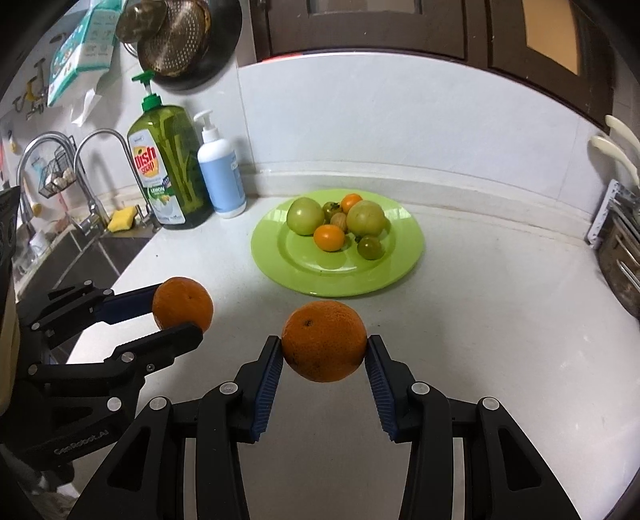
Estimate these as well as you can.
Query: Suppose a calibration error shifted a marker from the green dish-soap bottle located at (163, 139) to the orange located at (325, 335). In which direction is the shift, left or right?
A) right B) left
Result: A) right
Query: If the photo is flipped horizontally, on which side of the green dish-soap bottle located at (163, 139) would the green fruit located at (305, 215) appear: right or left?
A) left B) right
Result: A) left
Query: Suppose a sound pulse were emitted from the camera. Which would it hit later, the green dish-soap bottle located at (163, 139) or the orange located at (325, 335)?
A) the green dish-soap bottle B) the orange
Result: A) the green dish-soap bottle
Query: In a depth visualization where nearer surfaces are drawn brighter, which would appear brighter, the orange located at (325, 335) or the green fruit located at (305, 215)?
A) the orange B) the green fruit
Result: A) the orange
